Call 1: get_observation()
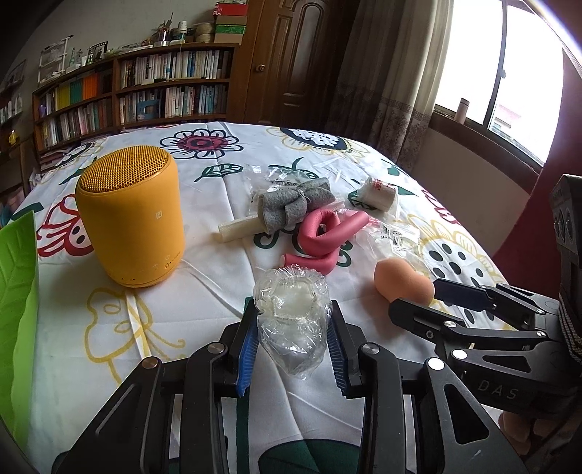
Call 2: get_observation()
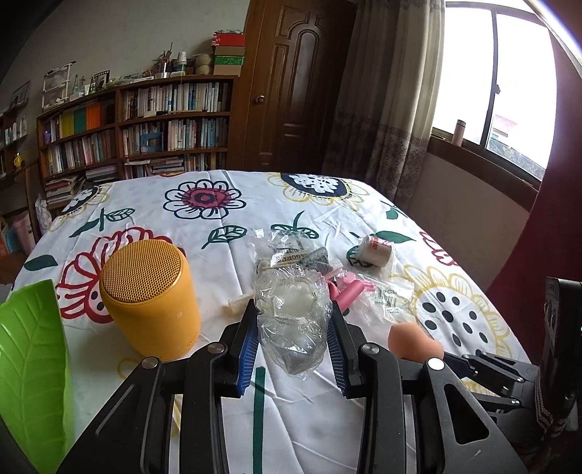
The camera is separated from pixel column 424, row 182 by 1164 mm.
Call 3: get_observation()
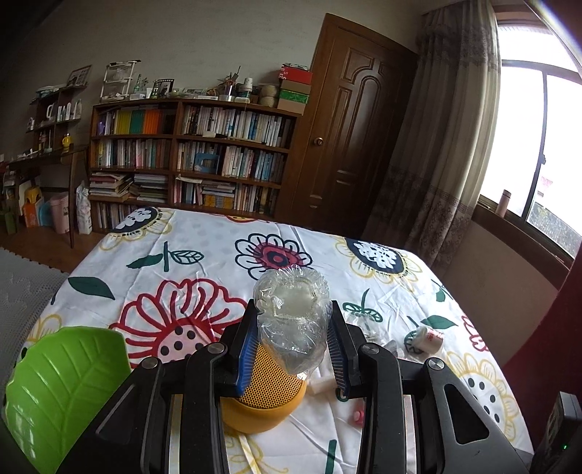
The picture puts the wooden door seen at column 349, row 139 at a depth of 1603 mm.
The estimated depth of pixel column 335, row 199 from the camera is 1828 mm.
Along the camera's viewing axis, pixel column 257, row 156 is 1437 mm out.
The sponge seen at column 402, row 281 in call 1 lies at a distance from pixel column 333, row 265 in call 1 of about 56 mm.
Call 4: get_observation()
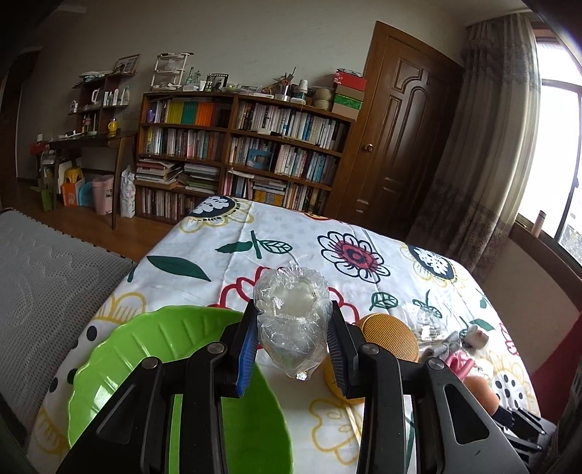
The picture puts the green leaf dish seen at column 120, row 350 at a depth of 139 mm.
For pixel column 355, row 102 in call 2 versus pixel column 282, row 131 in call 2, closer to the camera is pixel column 355, row 102 in call 2.
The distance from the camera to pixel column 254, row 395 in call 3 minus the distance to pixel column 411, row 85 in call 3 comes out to -1194 mm.
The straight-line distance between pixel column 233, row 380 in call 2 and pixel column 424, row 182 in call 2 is 1450 mm.
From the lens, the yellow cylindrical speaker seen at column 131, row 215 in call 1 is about 92 mm away.
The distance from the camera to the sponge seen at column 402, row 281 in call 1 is 153 mm.
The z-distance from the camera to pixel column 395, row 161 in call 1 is 1178 mm.
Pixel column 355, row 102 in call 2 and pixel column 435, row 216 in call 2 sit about 949 mm from each other.
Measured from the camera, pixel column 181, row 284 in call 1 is 145 mm away.
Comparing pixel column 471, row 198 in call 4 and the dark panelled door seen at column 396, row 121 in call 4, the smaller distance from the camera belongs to pixel column 471, row 198 in call 4.
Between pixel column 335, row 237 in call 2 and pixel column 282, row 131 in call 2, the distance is 1587 mm.
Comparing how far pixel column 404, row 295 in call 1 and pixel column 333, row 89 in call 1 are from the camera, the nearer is pixel column 404, row 295 in call 1.
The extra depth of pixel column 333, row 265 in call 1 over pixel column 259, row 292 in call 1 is 73 mm.
